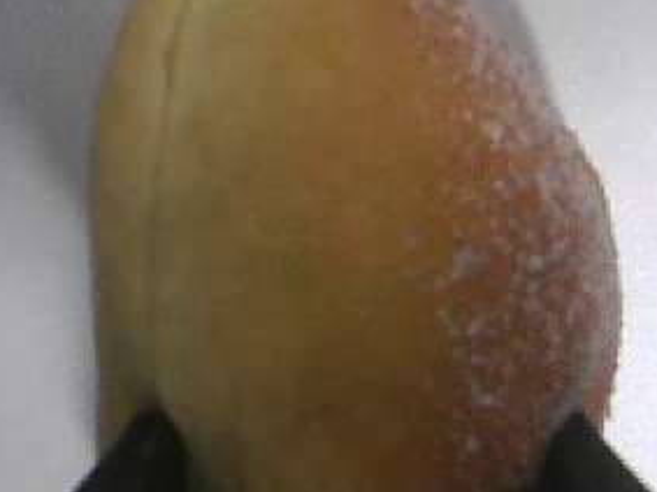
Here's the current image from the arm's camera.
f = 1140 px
how far away is the bread at column 361, row 365 from the camera in this shot
a: 102 mm
b: 149 mm
c: 69 mm
d: 218 mm
=> a
how far away is the surface at column 289, row 105 from the camera in this shot
a: 104 mm
b: 191 mm
=> a
how far away is the surface at column 333, row 147 from the camera in this shot
a: 73 mm
b: 103 mm
=> b
how far away is the surface at column 488, row 449 from the camera in this shot
a: 48 mm
b: 105 mm
=> b
how far away is the surface at column 89, row 98 from the camera in this shot
a: 357 mm
b: 237 mm
c: 157 mm
=> c
how far away is the surface at column 330, row 24 from the camera in this shot
a: 234 mm
b: 22 mm
c: 49 mm
d: 107 mm
=> d
Where along the depth axis is the surface at column 175, row 268, counting from the camera?
a: 54 mm
b: 28 mm
c: 106 mm
d: 205 mm
=> c
